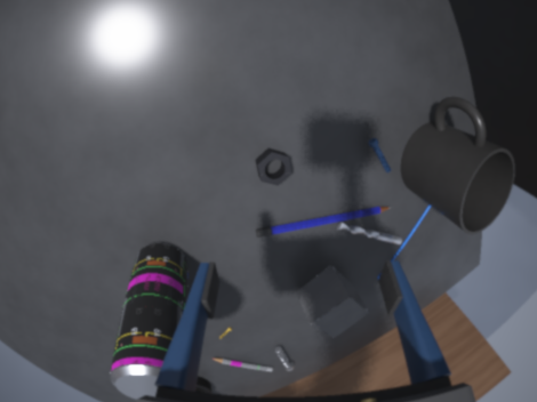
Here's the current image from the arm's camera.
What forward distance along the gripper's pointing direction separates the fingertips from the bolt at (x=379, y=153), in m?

0.141 meters

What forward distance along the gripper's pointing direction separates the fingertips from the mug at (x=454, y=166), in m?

0.094 meters

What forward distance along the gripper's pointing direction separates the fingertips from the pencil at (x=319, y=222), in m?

0.117 meters

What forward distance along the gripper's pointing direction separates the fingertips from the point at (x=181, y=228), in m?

0.095 meters

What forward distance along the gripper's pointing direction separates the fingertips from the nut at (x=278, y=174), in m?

0.117 meters

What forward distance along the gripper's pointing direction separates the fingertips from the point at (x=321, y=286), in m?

0.097 meters

